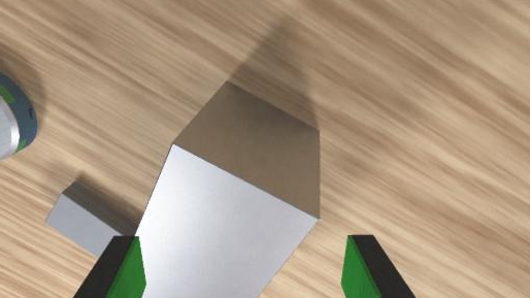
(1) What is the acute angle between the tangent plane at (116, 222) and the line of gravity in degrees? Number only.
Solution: 1
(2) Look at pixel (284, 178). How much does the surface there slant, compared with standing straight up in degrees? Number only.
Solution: 0
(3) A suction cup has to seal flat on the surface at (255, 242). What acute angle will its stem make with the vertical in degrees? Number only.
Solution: 0
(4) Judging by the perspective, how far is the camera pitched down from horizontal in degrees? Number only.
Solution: 65
